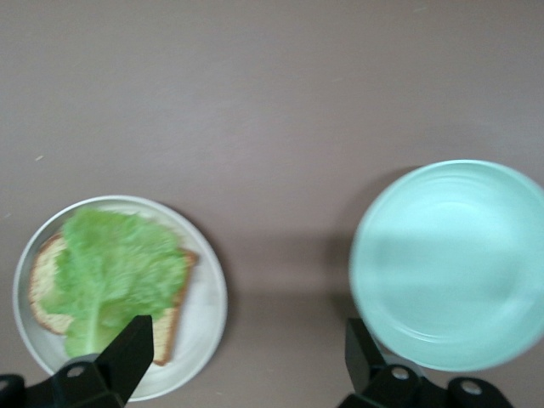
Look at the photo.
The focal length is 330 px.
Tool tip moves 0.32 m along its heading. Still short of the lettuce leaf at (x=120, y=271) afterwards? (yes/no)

No

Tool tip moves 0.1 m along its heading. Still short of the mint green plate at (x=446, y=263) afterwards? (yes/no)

Yes

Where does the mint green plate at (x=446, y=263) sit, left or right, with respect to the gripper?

Right

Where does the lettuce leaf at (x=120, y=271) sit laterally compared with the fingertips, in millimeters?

130 mm to the left

